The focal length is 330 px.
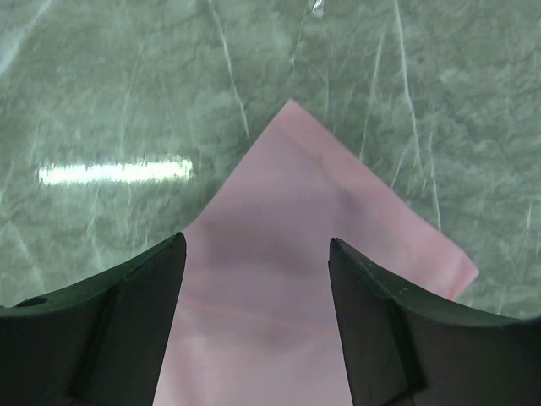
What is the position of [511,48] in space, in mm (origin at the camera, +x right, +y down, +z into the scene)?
(147, -95, 198)

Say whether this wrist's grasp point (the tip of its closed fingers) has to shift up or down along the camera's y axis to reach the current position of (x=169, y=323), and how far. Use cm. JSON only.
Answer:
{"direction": "down", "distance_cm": 2.9}

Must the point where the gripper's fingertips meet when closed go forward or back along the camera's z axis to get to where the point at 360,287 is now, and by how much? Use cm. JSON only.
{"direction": "back", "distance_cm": 5.0}

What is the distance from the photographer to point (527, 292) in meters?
0.220

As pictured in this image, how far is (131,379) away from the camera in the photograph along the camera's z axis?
9.4cm

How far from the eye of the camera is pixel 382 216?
19.8 centimetres

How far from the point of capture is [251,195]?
0.184 metres

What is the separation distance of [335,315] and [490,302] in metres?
0.108

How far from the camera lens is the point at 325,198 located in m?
0.191

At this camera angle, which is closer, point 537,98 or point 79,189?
point 79,189

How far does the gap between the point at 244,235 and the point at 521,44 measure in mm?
202

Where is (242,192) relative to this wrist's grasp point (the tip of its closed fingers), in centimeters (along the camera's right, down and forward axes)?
(-0.9, -2.5, 3.4)

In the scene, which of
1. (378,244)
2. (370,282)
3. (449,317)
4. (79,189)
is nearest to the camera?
(449,317)

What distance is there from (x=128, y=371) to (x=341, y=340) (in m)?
0.075

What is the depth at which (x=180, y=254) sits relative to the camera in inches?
5.64

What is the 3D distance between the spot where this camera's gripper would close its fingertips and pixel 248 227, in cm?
3.8

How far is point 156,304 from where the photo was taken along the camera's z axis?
11.4 centimetres

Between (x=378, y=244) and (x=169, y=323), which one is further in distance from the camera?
(x=378, y=244)

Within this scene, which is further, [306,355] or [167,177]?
[306,355]

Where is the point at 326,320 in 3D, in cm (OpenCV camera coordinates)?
(3.5, 7.0, 20.0)

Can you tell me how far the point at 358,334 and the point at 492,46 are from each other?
195mm

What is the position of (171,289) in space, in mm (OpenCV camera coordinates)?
(-39, 33, 130)

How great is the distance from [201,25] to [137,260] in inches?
4.99

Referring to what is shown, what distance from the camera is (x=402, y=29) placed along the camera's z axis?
7.33 inches

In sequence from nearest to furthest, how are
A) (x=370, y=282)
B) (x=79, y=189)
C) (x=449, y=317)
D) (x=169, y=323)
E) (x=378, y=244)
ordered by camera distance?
1. (x=449, y=317)
2. (x=370, y=282)
3. (x=169, y=323)
4. (x=79, y=189)
5. (x=378, y=244)

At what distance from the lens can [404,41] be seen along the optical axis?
187 millimetres

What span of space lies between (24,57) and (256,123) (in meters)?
0.118
